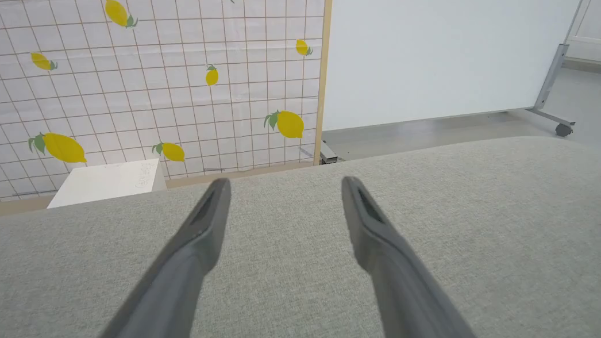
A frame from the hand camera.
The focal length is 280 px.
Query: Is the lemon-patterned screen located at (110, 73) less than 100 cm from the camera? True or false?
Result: True
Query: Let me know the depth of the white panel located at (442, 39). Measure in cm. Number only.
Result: 97.8
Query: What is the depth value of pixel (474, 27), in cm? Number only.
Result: 99.4
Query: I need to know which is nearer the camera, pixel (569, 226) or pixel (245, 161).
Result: pixel (569, 226)
